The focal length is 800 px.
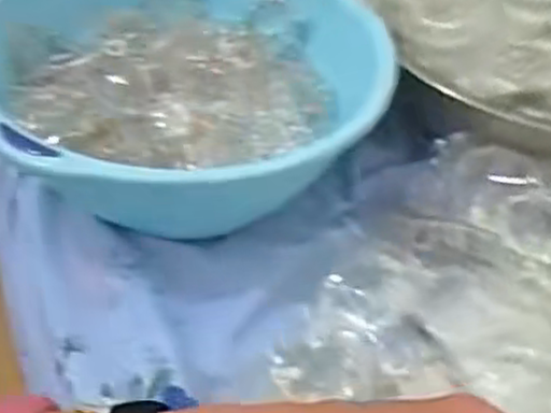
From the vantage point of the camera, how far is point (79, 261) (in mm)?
560

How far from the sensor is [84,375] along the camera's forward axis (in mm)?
503

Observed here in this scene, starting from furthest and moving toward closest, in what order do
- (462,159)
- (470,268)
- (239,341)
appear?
(462,159) → (470,268) → (239,341)

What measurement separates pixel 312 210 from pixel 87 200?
6.71 inches

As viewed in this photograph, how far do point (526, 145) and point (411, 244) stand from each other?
11.3 cm

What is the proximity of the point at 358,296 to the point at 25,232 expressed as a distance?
249 mm

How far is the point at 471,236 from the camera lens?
56.4 cm

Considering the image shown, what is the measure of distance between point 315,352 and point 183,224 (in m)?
0.129

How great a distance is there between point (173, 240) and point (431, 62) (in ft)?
0.758

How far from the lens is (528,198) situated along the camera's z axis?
1.865 ft

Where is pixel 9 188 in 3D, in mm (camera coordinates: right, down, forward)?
(-207, -14, 613)

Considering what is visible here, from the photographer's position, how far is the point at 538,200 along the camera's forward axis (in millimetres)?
567

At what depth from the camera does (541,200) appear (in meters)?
0.567

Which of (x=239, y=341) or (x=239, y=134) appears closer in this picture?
(x=239, y=341)

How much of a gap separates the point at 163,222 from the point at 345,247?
13.0 centimetres

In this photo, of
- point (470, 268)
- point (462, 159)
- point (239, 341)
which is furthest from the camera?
point (462, 159)

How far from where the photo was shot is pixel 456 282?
546mm

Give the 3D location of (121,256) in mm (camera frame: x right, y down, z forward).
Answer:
(-106, 34, 545)

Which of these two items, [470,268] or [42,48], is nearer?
[470,268]

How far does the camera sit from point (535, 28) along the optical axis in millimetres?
570

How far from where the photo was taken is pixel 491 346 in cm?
50.7

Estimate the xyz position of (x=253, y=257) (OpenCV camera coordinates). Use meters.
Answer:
(-0.016, 0.036, 0.569)
